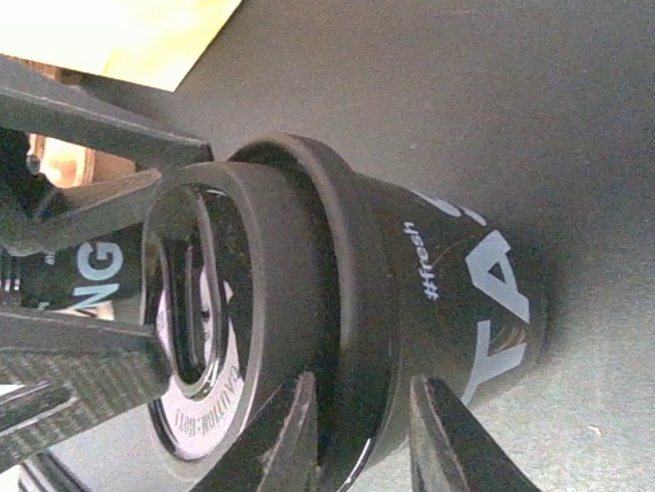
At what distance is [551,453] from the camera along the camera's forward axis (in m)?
0.166

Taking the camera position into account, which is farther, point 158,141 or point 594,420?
point 594,420

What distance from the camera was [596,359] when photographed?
156 millimetres

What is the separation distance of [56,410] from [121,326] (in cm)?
2.3

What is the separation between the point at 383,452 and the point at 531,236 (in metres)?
0.099

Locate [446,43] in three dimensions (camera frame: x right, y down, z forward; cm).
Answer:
(4.7, -7.9, 20.0)

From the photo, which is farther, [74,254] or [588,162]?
[74,254]

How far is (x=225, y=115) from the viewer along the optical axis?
1.102 feet

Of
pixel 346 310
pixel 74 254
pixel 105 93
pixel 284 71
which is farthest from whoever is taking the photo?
pixel 105 93

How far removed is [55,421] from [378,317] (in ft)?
0.224

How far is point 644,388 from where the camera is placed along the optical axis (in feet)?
0.476

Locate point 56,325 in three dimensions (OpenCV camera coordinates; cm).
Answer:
(-4.8, 1.4, 9.6)

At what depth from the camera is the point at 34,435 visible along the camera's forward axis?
108 mm

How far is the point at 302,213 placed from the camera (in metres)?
0.105

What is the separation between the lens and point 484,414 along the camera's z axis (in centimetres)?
18.5

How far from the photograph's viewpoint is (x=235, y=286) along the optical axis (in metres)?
0.110

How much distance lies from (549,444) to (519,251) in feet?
0.210

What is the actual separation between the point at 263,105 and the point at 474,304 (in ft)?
0.702

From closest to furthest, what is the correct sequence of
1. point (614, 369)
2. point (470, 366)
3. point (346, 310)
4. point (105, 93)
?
point (346, 310)
point (470, 366)
point (614, 369)
point (105, 93)

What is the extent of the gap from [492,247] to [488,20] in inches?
3.77

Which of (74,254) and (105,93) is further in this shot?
(105,93)

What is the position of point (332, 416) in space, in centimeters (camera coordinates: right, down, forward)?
(0.1, 3.0, 9.6)

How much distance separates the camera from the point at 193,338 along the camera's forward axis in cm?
12.6
